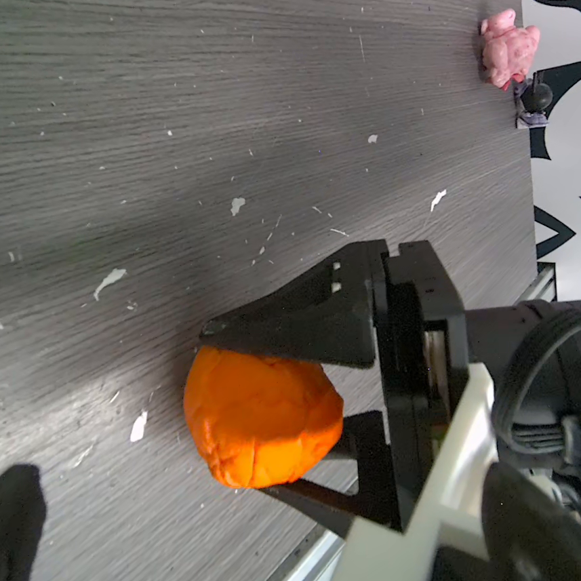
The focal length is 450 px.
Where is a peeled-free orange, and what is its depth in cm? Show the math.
Position in the image: (262, 407)
Edge pixels: (185, 411), (340, 435)
Span in pixels = √((340 - 185)² + (435 - 411)²) = 157 px
True span ≈ 6.0 cm
Depth = focal length · true span / span in pixels = 450 · 6.0 / 157 = 17.2 cm
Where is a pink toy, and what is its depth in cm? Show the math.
Position in the image: (511, 42)
Edge pixels: (483, 51), (537, 47)
Span in pixels = √((537 - 483)² + (51 - 47)²) = 54 px
True span ≈ 5.1 cm
Depth = focal length · true span / span in pixels = 450 · 5.1 / 54 = 42.5 cm
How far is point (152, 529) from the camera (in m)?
0.20
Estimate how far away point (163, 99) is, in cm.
19.9
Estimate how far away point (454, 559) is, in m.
0.09
